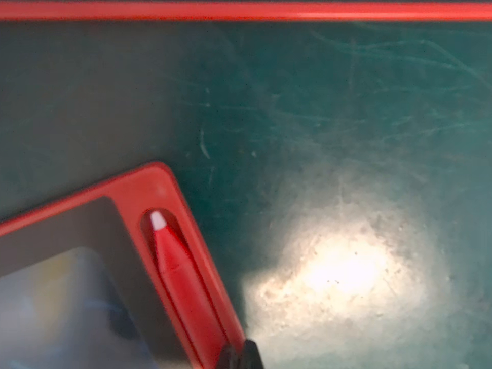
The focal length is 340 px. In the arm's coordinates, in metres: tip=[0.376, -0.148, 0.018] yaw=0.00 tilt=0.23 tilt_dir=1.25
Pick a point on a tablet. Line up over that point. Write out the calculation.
Tablet: at (19, 331)
Where the gripper would land: (237, 334)
Offset right in the image: about -0.060 m
Offset up in the image: about 0.007 m
Image right, in the arm's axes = (cos(yaw), sin(yaw)) = (cos(0.00), sin(0.00)) = (1.000, 0.000)
Image up, in the arm's axes = (-sin(yaw), cos(yaw)) = (0.000, 1.000)
Move = offset right * image right + offset up * image up = -0.060 * (1.000, 0.000) + 0.007 * (0.000, 1.000) = (-0.060, 0.007) m
Goal = tip + move = (0.376, -0.148) + (-0.060, 0.007) = (0.316, -0.141) m
Length of the move = sqrt((-0.060)^2 + 0.007^2) = 0.060 m
Already lined up (within 0.02 m)? 0.060 >= 0.02, so no
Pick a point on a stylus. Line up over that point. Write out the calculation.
Stylus: at (185, 287)
Where the gripper would land: (237, 334)
Offset right in the image: about -0.014 m
Offset up in the image: about 0.019 m
Image right, in the arm's axes = (cos(yaw), sin(yaw)) = (cos(0.00), sin(0.00)) = (1.000, 0.000)
Image up, in the arm's axes = (-sin(yaw), cos(yaw)) = (0.000, 1.000)
Move = offset right * image right + offset up * image up = -0.014 * (1.000, 0.000) + 0.019 * (0.000, 1.000) = (-0.014, 0.019) m
Goal = tip + move = (0.376, -0.148) + (-0.014, 0.019) = (0.362, -0.129) m
Length of the move = sqrt((-0.014)^2 + 0.019^2) = 0.024 m
Already lined up (within 0.02 m)? 0.024 >= 0.02, so no
